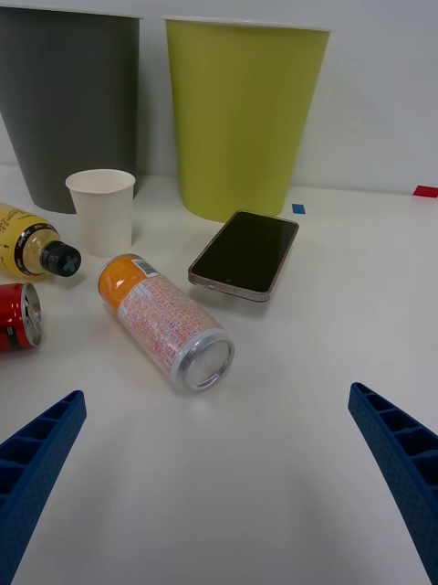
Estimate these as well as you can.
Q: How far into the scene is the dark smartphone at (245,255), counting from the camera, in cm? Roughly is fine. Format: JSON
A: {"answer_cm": 36}
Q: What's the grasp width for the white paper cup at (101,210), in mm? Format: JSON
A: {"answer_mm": 59}
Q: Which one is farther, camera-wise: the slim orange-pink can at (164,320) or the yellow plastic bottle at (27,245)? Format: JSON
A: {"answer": "yellow plastic bottle"}
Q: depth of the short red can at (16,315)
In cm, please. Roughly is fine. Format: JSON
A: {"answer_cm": 27}
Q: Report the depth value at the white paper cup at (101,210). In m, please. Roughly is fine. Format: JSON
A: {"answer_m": 0.37}
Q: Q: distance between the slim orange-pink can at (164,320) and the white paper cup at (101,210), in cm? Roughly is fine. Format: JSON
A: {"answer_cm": 17}
